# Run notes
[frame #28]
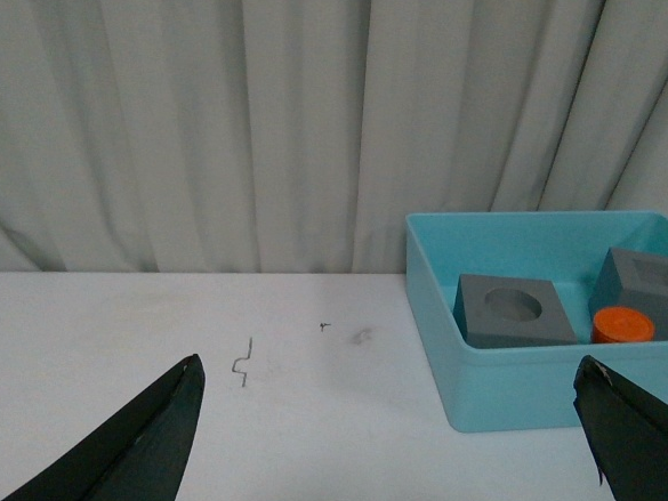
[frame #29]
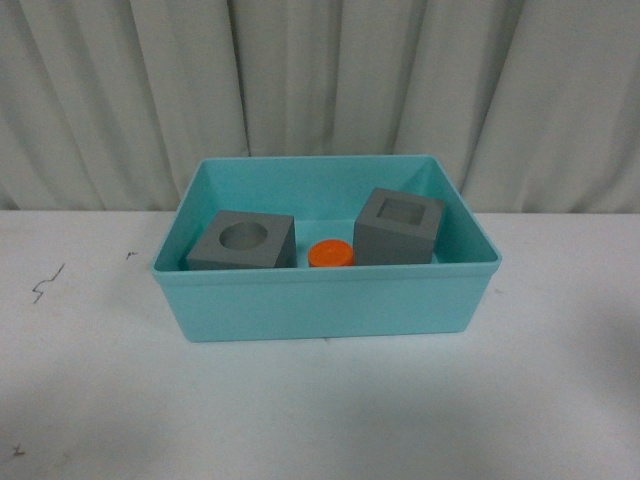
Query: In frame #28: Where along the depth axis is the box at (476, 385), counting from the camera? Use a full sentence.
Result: The camera sees the box at (476, 385) at a depth of 352 mm.
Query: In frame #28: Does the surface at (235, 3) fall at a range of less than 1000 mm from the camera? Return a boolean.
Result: true
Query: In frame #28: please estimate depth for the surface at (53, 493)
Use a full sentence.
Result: Looking through the camera, the surface at (53, 493) is about 62 mm away.
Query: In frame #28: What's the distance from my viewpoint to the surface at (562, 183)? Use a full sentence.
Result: From where the picture was taken, the surface at (562, 183) is about 535 mm away.
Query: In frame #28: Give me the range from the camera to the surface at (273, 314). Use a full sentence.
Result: The distance between the camera and the surface at (273, 314) comes out to 538 mm.
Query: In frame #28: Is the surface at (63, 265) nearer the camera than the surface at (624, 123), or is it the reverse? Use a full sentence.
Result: Of the surface at (63, 265) and the surface at (624, 123), the shallower in depth is the surface at (624, 123).
